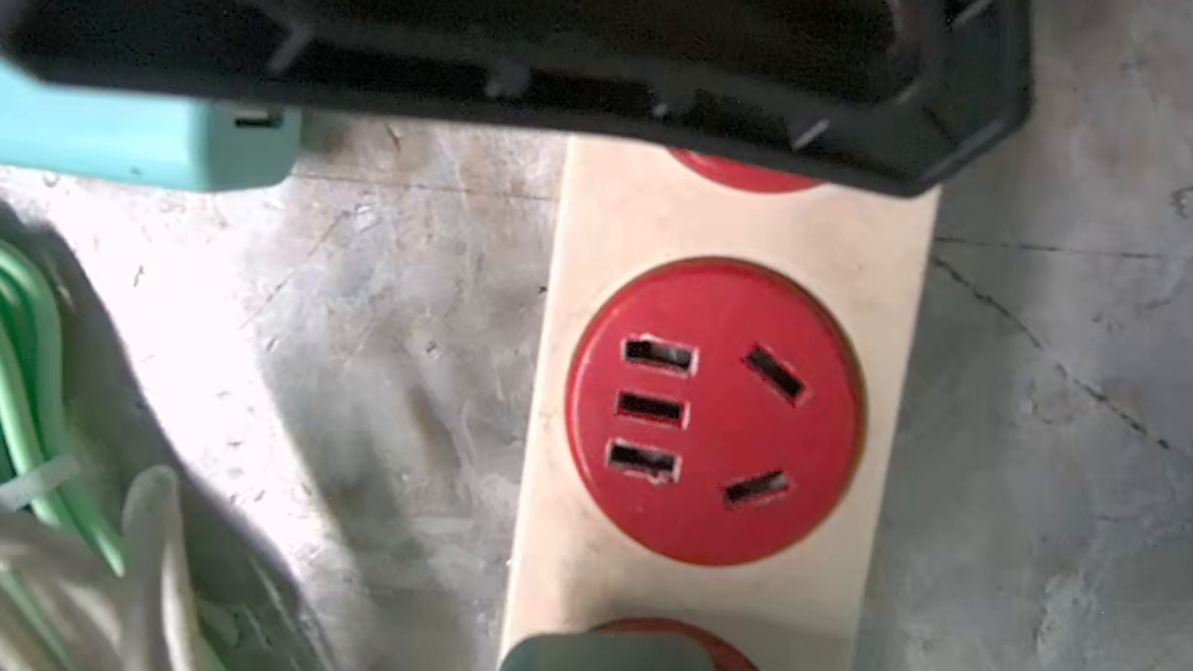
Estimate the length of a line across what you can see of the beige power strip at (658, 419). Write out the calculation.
Physical size ~ 4.5 cm
Edges: (534, 397), (888, 462)
Apparent size = sqrt((888 - 534)**2 + (462 - 397)**2) = 360 px
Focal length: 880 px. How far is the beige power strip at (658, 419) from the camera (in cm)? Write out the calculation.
Depth = focal length * physical size / apparent size = 880 * 4.5 / 360 = 11.0 cm
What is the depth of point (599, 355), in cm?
10.8
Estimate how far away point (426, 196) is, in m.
0.14
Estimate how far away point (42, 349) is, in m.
0.14
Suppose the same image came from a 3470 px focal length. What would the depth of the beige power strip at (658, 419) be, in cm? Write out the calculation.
Depth = focal length * physical size / apparent size = 3470 * 4.5 / 360 = 43.4 cm
